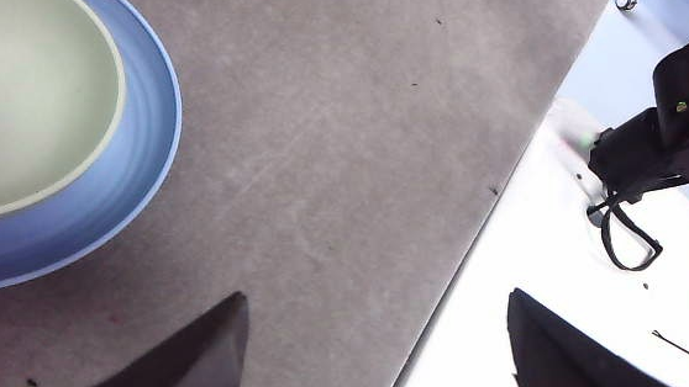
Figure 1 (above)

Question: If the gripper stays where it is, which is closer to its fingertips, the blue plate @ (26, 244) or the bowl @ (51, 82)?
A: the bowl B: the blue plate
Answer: B

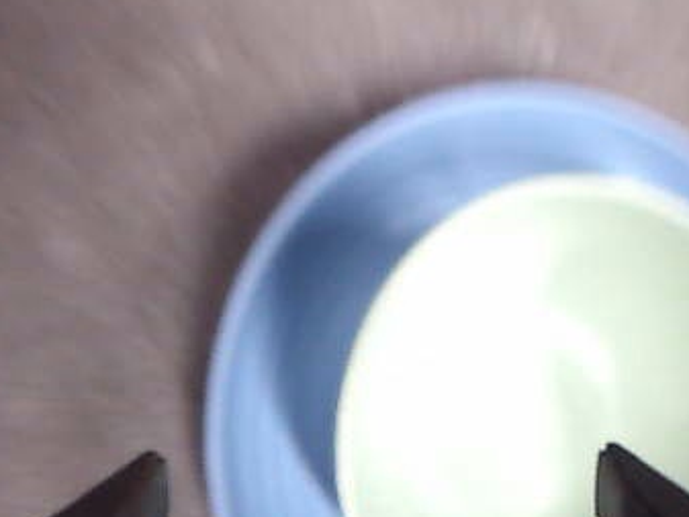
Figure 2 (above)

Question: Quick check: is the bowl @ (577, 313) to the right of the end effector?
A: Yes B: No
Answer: A

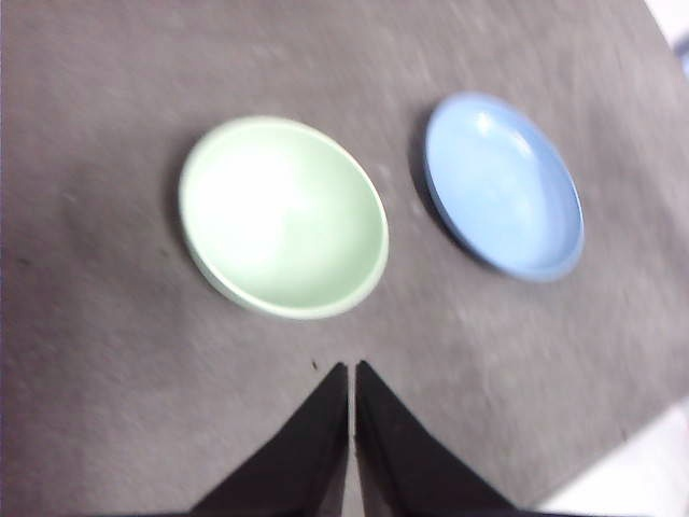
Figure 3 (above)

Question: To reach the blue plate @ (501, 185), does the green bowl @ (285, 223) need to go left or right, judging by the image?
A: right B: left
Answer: A

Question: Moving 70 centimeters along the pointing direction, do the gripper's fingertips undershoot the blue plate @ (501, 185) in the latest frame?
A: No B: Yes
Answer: A

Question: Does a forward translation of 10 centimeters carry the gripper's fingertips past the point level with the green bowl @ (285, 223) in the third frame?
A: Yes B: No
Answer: B

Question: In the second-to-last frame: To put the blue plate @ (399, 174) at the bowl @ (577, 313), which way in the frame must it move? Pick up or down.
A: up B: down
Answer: B

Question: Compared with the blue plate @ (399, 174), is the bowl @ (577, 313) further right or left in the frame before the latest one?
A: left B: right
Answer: B

